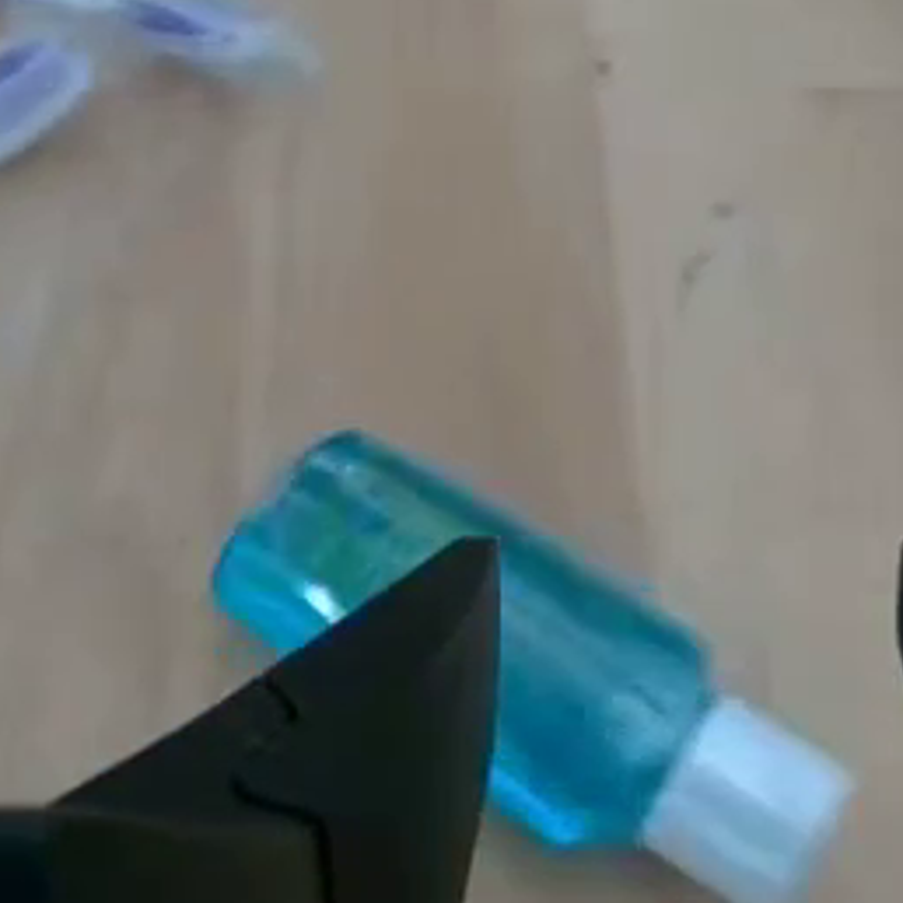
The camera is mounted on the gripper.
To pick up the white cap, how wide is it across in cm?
Looks like 2.0 cm.
